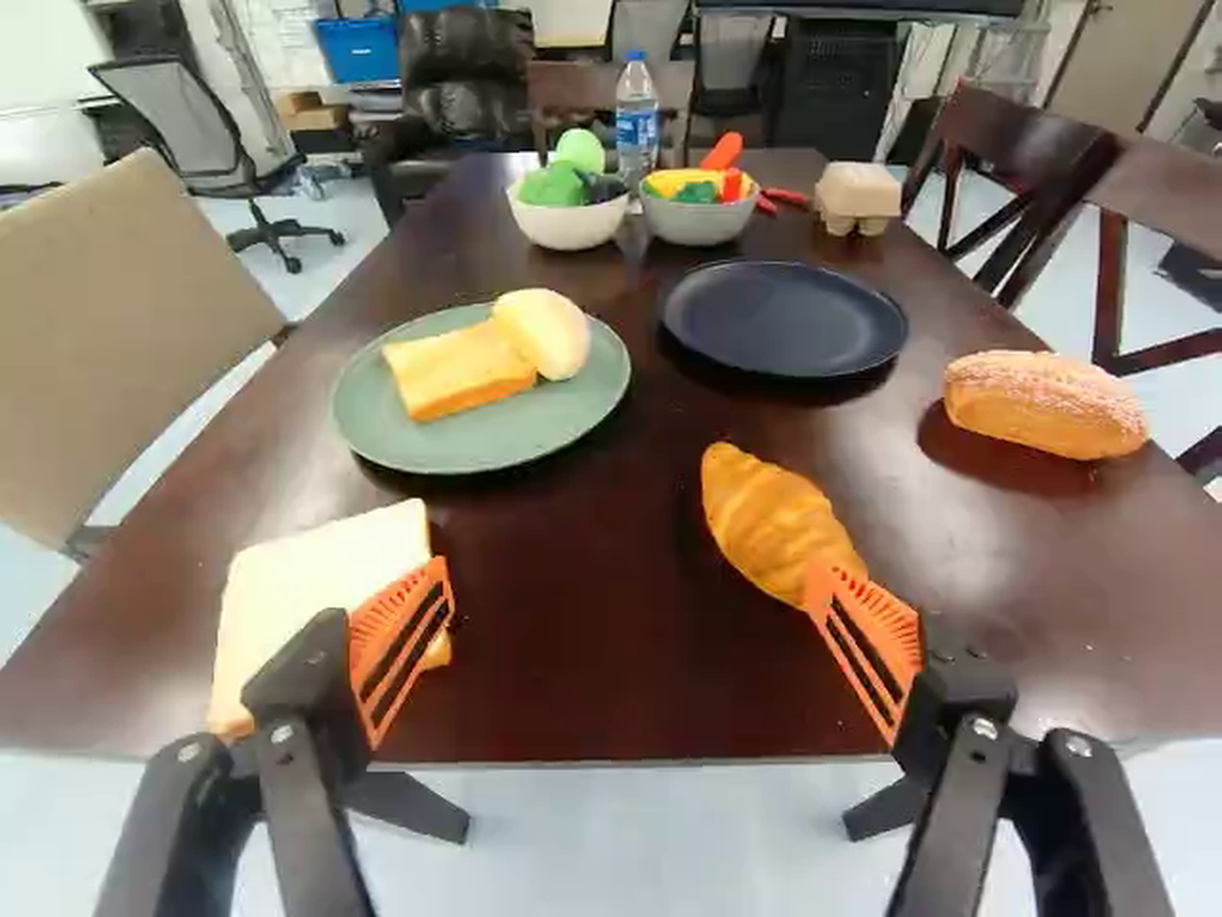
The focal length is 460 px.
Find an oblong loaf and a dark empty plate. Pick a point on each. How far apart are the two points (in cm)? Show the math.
Oblong loaf: pixel (1045, 404), depth ≈ 33.0 cm
Dark empty plate: pixel (783, 318), depth ≈ 49.9 cm
Gap across the image ≈ 18.2 cm
Depth gap = 49.9 − 33.0 = 16.9 cm
Total distance = √(gap across the image² + depth gap²) = √(18.2² + 16.9²) = 24.8 cm
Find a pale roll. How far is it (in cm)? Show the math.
Position in the image: (545, 333)
Opposite edges: (520, 352), (571, 303)
Size in pixels = √((571 − 520)² + (352 − 303)²) = 71 px
Actual size ≈ 6.4 cm
Distance from the camera = focal length × actual size / size in pixels = 460 × 6.4 / 71 = 41.5 cm
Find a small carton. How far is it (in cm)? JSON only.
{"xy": [858, 197], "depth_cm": 63.4}
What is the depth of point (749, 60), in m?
2.918
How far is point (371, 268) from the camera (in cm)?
58.9
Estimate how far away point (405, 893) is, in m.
0.727
